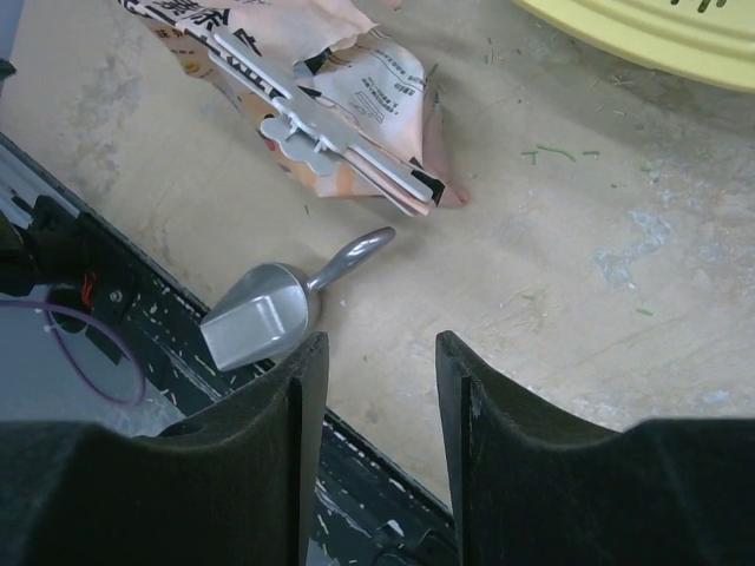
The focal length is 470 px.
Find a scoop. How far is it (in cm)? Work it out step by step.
Location: (268, 311)
Opposite edges: (267, 263), (319, 311)
Span in pixels = sqrt((319 - 267)^2 + (311 - 263)^2) = 71 px
Actual span ≈ 6.4 cm
Depth = focal length * actual span / span in pixels = 470 * 6.4 / 71 = 42.4 cm
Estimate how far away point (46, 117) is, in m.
0.583
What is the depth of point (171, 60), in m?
0.491
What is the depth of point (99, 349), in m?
0.567
